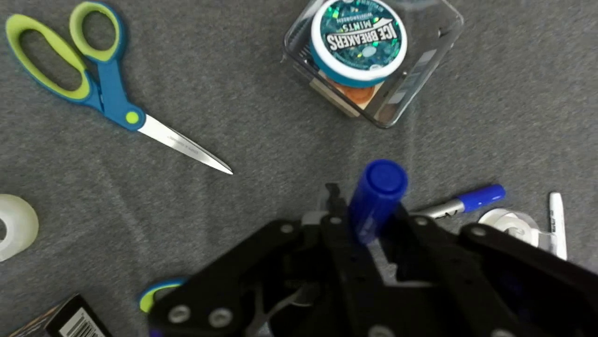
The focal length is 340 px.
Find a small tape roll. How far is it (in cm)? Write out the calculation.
Location: (17, 213)
Edge pixels: (19, 197), (19, 252)
Apparent size = 252 - 197 = 55 px
Real size ≈ 4.4 cm
Depth = focal length * real size / apparent size = 340 * 4.4 / 55 = 27.2 cm
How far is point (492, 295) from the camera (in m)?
0.083
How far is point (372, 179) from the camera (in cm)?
12.2
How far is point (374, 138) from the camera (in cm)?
33.0
